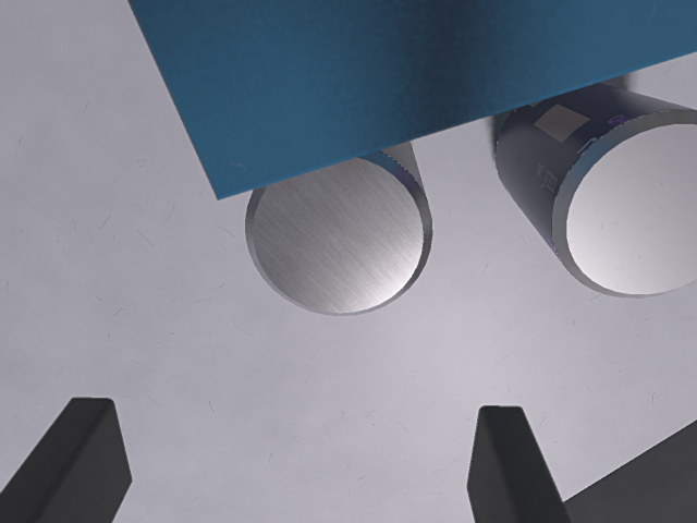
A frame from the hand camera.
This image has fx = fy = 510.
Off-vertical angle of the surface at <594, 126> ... 0°
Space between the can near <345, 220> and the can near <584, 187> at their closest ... 4.5 cm
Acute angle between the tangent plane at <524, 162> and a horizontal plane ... 90°
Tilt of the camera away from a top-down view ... 26°
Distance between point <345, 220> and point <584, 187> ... 8.7 cm
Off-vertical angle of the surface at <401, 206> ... 90°
